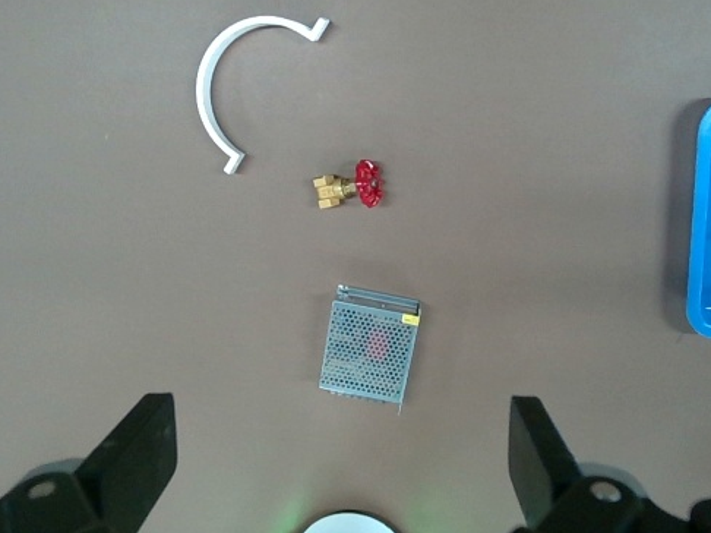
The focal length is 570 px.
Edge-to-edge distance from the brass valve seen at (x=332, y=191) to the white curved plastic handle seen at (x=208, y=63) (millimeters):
79
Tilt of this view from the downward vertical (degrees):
17
